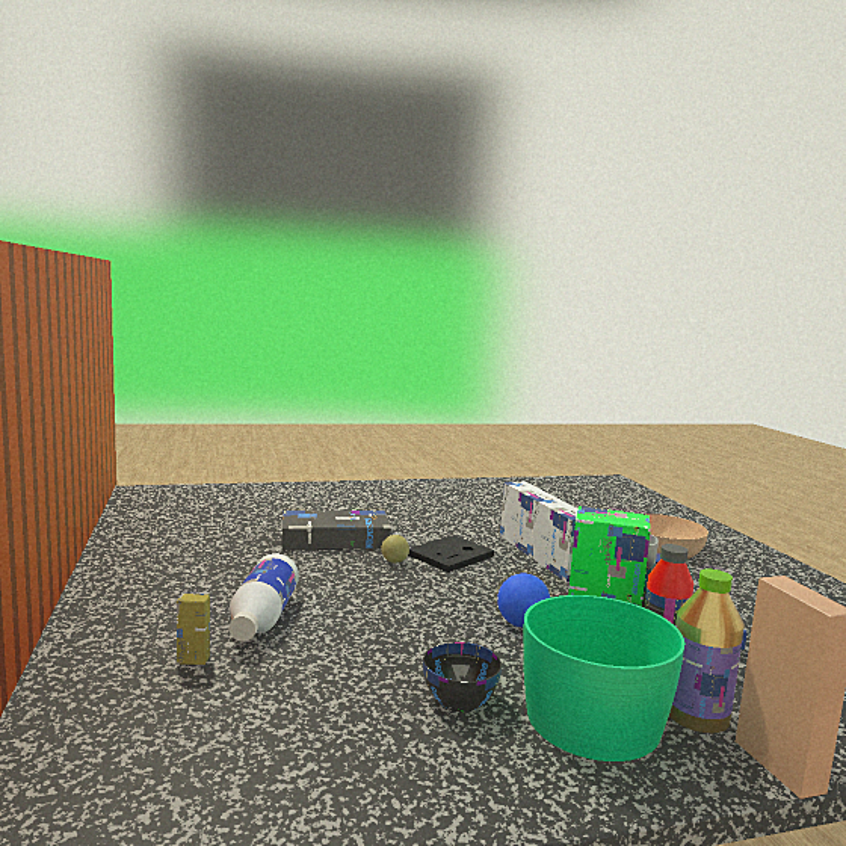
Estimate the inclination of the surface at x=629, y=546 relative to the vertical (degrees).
0

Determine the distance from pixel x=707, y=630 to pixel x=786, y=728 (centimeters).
10.1

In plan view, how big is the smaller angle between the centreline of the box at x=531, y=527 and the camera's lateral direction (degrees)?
68

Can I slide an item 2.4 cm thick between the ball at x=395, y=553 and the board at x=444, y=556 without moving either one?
No

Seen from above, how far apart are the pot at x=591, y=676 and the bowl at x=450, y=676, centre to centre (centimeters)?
13.4

